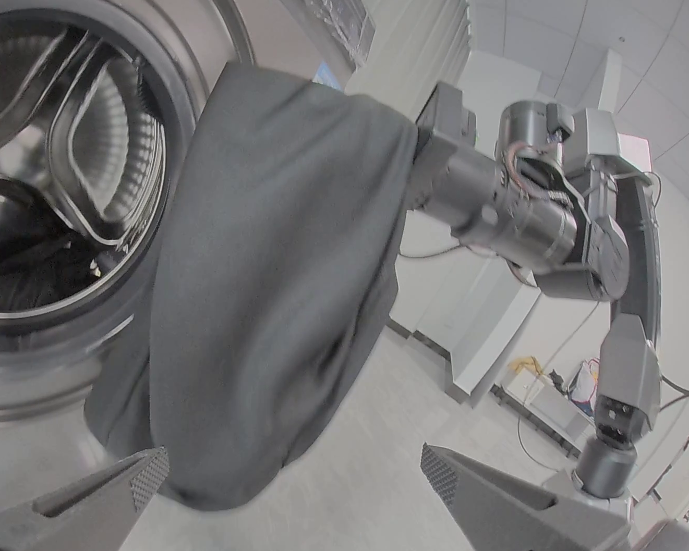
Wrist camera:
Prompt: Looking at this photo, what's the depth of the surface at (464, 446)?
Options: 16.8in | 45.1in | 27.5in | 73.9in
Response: 45.1in

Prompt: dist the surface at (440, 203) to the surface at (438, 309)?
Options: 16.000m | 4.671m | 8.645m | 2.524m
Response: 2.524m

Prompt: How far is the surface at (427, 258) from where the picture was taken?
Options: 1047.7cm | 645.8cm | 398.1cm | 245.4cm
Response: 245.4cm

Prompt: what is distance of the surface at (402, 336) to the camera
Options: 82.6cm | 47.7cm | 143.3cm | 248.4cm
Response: 248.4cm

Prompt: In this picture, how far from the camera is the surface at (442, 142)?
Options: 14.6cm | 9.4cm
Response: 14.6cm

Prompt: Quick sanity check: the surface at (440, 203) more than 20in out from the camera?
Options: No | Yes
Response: No

